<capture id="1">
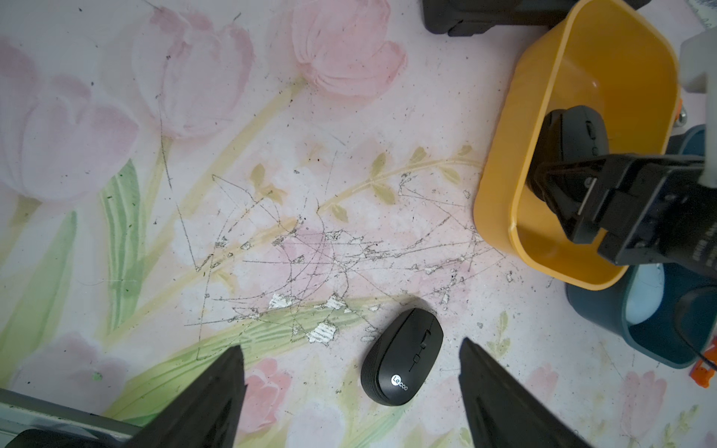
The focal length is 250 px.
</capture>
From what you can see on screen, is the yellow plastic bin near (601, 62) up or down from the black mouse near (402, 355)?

Up.

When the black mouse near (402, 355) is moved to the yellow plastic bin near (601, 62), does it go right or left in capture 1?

Right.

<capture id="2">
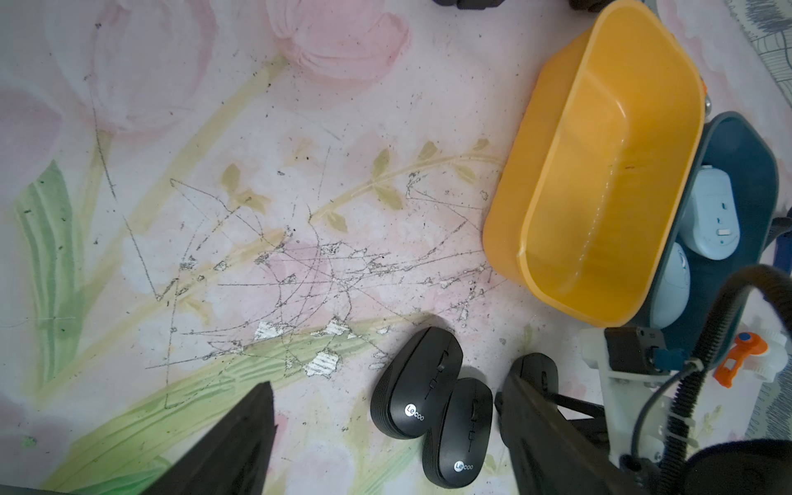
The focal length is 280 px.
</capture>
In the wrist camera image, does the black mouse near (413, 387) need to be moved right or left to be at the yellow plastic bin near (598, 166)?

Right.

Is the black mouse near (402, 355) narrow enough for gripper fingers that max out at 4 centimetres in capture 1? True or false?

False.

